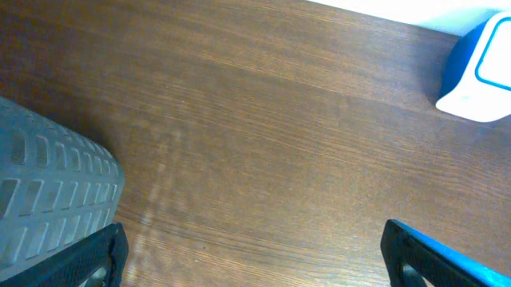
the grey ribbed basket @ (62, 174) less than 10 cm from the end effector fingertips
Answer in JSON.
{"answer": false}
